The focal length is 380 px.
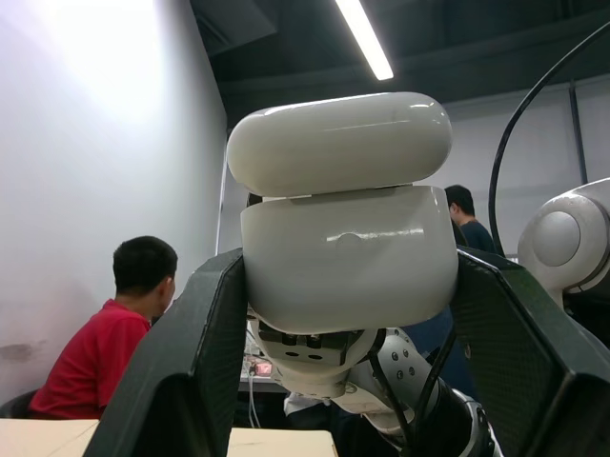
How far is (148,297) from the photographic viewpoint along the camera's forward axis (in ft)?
3.56

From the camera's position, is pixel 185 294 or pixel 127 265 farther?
pixel 127 265

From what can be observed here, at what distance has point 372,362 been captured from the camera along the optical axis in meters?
0.25

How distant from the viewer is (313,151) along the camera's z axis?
0.09 metres

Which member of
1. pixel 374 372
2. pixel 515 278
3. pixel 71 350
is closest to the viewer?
pixel 515 278

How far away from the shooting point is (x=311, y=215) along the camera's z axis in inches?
3.67

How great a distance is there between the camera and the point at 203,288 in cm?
7.8

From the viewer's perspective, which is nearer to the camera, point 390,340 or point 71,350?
point 390,340

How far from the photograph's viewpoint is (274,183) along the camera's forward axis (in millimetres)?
89

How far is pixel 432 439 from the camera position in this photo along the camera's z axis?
0.27m

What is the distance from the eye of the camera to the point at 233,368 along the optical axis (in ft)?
0.26

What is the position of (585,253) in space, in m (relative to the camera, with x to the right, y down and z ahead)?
(0.203, 0.015, 0.263)

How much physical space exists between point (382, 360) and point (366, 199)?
0.20m

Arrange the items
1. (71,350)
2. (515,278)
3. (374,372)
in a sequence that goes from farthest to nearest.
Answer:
(71,350) → (374,372) → (515,278)

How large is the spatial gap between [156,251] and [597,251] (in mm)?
1044

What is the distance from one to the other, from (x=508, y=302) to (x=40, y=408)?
1177 millimetres

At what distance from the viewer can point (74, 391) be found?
36.61 inches

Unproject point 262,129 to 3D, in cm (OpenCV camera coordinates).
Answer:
(-0.9, -2.4, 8.6)

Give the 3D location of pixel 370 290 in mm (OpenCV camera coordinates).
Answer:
(16, 14, 87)

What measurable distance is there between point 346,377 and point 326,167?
0.19 metres

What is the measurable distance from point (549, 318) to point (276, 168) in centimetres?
6.2

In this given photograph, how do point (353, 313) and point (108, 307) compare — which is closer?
point (353, 313)
